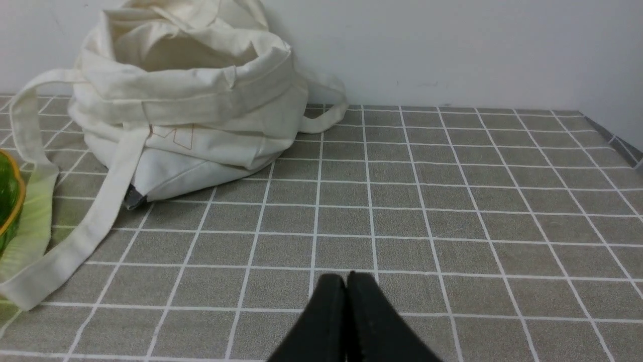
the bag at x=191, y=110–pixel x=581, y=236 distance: 357 millimeters
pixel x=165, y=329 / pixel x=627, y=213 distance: 423 millimeters
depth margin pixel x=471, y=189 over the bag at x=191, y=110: 66 millimeters
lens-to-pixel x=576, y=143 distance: 539 millimeters
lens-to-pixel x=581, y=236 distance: 404 millimeters
